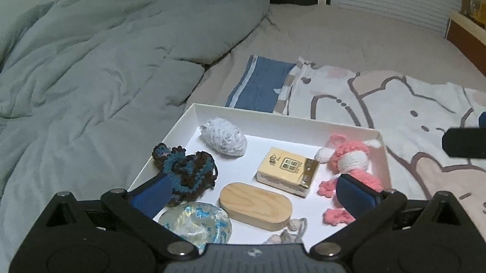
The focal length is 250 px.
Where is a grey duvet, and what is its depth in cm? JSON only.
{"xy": [103, 70], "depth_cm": 36.5}
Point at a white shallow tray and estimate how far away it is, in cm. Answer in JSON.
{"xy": [264, 130], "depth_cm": 39.8}
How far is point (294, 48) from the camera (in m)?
0.694
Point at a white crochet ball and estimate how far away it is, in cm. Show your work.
Position in the image: (220, 133)
Edges: (204, 123), (245, 150)
Size in pixels = sqrt((245 - 204)^2 + (150 - 123)^2) = 49 px
Real size: about 7.6 cm
Distance = focal length * real size / size in pixels = 250 * 7.6 / 49 = 38.8 cm
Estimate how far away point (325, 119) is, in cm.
43.6
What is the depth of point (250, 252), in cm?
6.0
